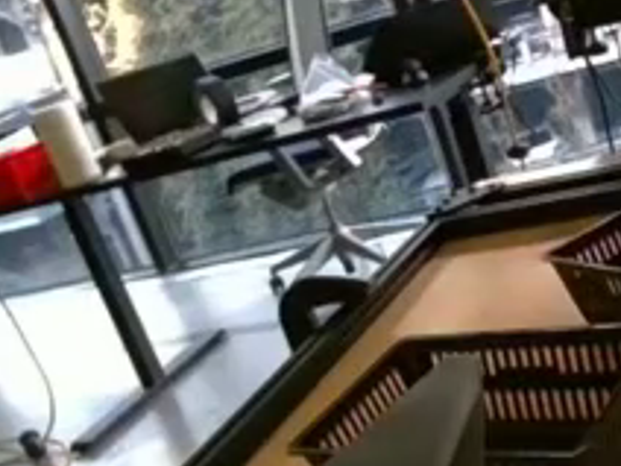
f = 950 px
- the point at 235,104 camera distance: 8.4 feet.
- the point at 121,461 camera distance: 9.0 feet.
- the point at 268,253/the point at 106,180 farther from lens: The point at 268,253.
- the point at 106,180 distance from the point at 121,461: 2.7 feet.
